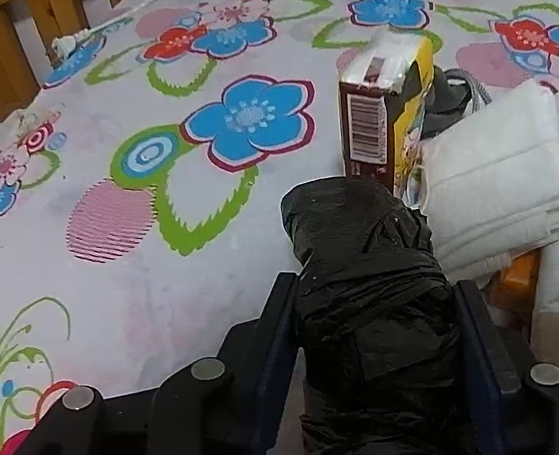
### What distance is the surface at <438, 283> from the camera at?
About 110 mm.

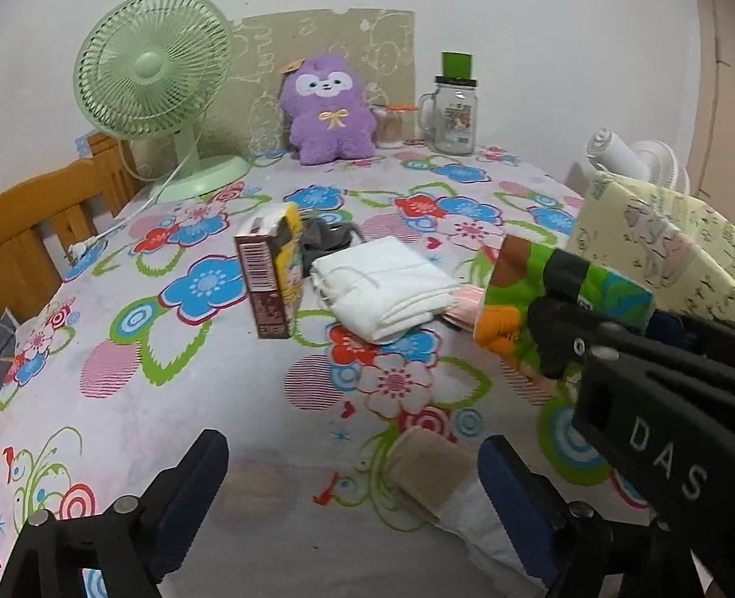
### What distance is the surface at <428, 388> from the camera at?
About 181 mm.

